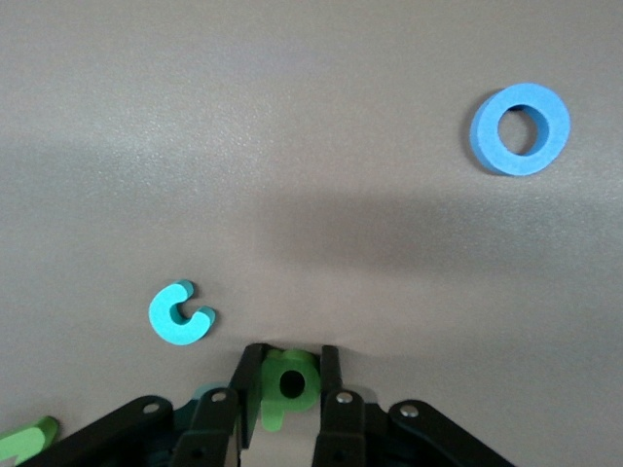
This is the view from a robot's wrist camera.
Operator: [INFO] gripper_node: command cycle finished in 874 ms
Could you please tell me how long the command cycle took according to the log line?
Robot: 874 ms
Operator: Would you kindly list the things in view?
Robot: A blue ring-shaped piece, a teal C-shaped piece, green pieces and a black gripper are in view on a grey surface.
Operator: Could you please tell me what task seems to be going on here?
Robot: Picking up foam letter-like pieces
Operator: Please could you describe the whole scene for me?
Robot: A black gripper reaches in from the bottom of the view over a plain grey surface, with a green piece that has a round hole between its fingers. A teal C-shaped piece lies nearby, and a blue ring-shaped piece sits toward the upper right. Part of another green piece shows at the lower left edge.
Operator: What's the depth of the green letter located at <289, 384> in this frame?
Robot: 153 mm.
